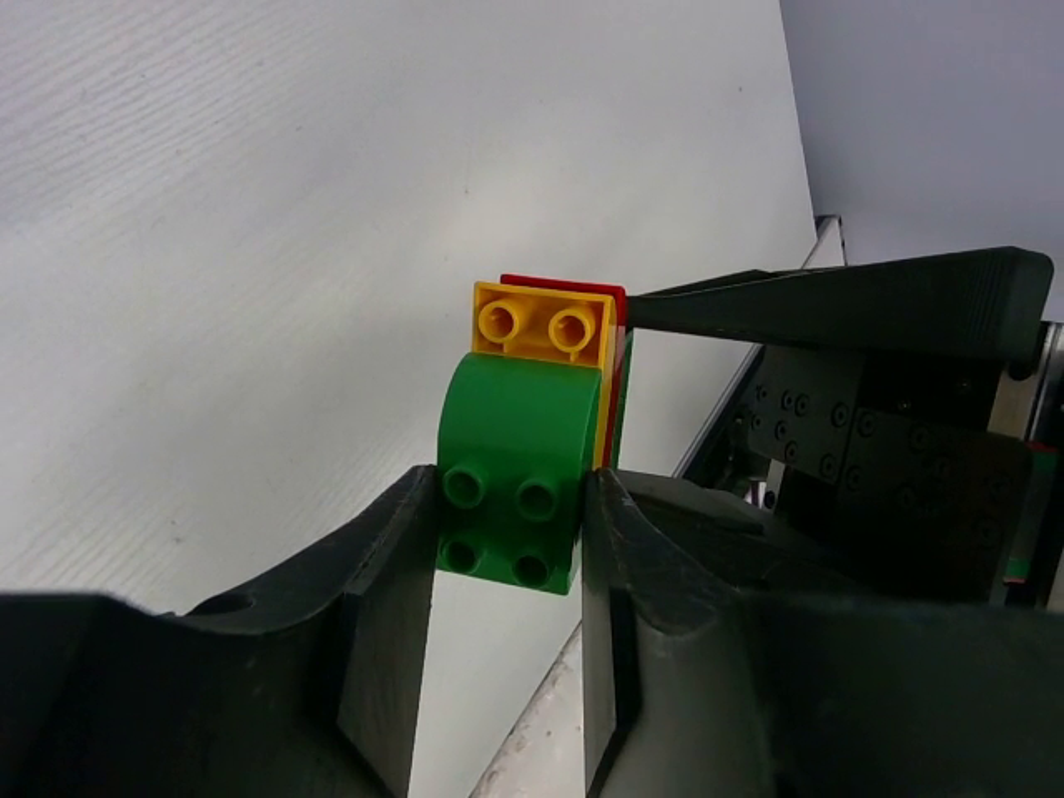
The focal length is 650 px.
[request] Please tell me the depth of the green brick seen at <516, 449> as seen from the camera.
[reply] 0.136 m.
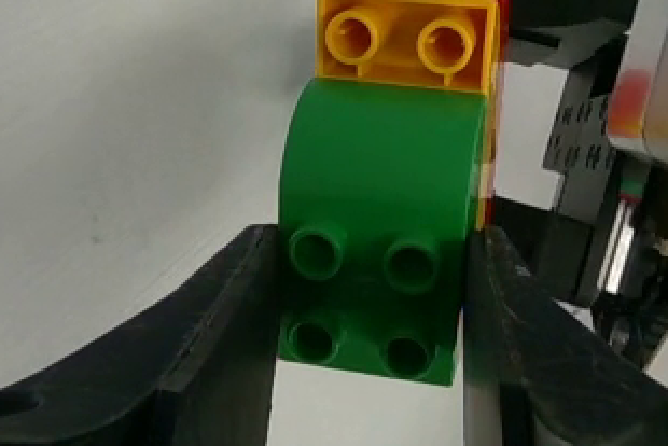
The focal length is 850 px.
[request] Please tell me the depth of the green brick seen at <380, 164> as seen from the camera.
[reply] 0.137 m.
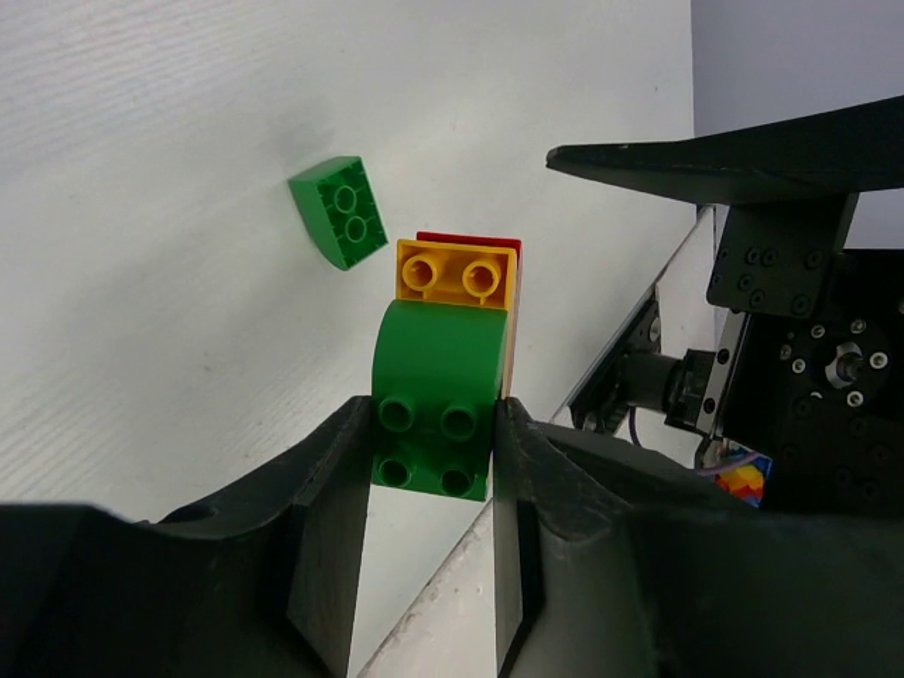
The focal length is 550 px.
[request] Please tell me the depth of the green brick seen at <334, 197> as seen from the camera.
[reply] 0.262 m.
